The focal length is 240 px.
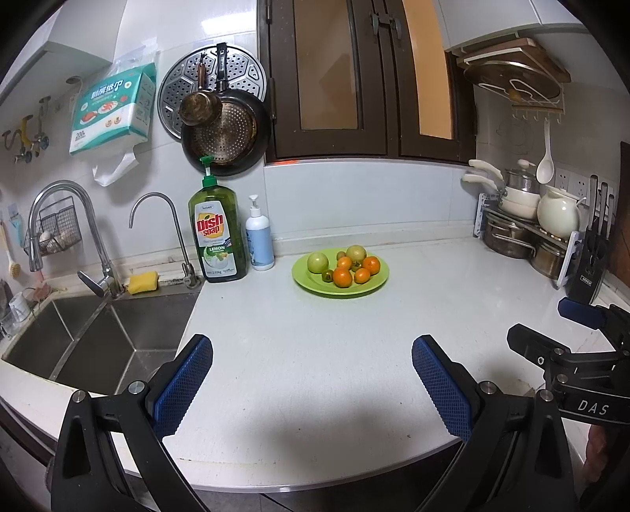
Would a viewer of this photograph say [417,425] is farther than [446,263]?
No

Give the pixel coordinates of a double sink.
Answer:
(99, 335)

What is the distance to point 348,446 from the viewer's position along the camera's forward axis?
0.212 meters

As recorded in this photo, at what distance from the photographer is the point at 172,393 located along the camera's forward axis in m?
0.068

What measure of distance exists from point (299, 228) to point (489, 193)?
0.723 metres

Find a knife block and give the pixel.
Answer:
(595,260)

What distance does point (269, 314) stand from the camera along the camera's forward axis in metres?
0.440

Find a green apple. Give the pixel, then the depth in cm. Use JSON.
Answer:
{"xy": [318, 262], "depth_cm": 54.7}

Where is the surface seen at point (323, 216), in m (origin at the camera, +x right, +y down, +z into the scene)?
(0.032, -0.139, 0.658)

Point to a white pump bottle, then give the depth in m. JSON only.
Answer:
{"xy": [259, 236], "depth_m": 0.555}

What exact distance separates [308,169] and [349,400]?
53.4 cm

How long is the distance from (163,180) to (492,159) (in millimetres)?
1059

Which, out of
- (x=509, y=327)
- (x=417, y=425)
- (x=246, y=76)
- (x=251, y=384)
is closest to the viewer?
(x=417, y=425)

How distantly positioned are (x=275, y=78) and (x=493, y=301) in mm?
785

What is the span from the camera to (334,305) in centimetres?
45.4

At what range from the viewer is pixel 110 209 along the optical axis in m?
0.526

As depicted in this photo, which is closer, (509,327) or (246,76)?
(509,327)

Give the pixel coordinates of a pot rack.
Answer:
(570, 250)

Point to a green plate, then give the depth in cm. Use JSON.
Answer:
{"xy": [307, 281], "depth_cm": 51.5}

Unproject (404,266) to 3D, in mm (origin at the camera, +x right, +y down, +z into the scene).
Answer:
(233, 0, 579)

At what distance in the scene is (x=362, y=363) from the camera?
32.5cm

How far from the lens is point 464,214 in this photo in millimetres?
724

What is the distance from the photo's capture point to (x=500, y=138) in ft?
1.849
